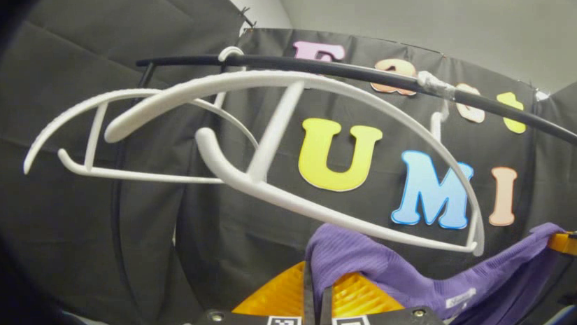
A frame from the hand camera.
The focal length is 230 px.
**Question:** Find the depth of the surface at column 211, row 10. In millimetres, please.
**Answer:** 850

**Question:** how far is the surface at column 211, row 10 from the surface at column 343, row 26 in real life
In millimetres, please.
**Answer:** 1766

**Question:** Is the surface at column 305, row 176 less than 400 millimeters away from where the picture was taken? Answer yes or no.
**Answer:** no

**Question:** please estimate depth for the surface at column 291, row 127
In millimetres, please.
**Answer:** 936

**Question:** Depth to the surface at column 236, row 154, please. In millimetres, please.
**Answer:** 932

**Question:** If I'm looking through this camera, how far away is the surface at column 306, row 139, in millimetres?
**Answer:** 908

